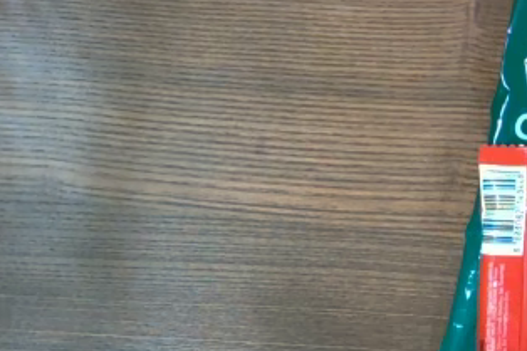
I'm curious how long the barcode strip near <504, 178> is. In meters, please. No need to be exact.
0.03 m
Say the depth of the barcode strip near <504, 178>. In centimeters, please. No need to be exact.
19 cm
